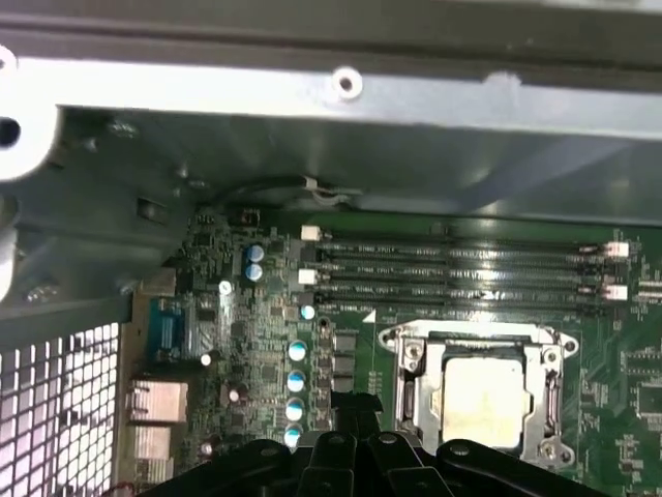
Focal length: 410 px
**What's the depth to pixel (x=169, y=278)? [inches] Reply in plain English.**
From the lens, pixel (x=169, y=278) is about 7.2in away.

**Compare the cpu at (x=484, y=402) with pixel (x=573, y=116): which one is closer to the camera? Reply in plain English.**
Between the cpu at (x=484, y=402) and pixel (x=573, y=116), the one closer to the camera is pixel (x=573, y=116).

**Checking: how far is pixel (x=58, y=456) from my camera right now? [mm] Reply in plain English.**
From the viewpoint of this photo, pixel (x=58, y=456) is 132mm away.

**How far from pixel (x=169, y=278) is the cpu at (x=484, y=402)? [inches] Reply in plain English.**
The vector from the cpu at (x=484, y=402) to pixel (x=169, y=278) has a length of 6.4in.

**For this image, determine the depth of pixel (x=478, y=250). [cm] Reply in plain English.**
The camera is separated from pixel (x=478, y=250) by 21.1cm.

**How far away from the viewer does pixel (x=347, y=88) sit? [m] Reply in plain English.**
Seen from the camera, pixel (x=347, y=88) lies at a depth of 0.061m.

